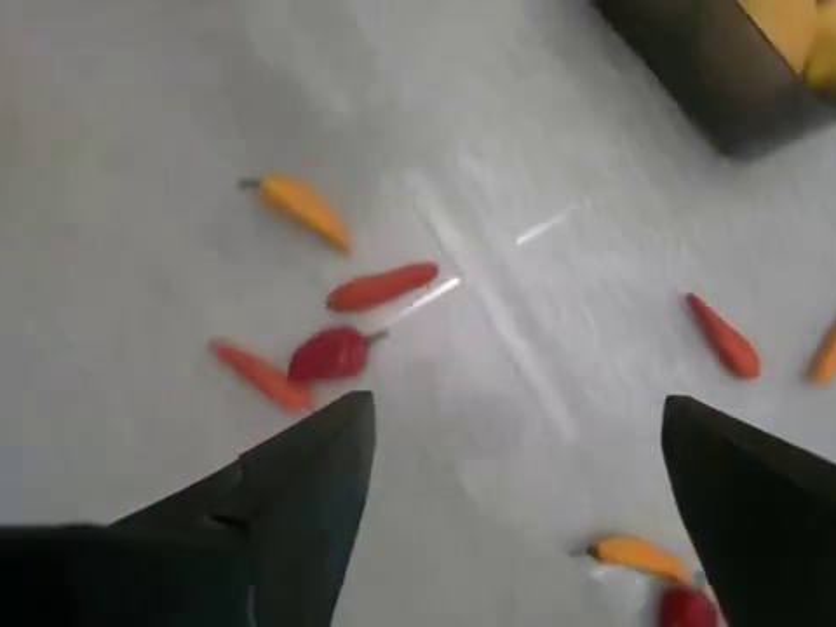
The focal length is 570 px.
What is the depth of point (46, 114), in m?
0.29
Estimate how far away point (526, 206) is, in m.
0.31
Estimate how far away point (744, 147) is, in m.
0.31
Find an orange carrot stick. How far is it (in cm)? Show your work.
Location: (734, 349)
Edges: (691, 293), (754, 377)
Size in pixels = √((754 - 691)² + (377 - 293)²) = 105 px
True size ≈ 5.6 cm
Depth = focal length × true size / size in pixels = 570 × 5.6 / 105 = 30.4 cm
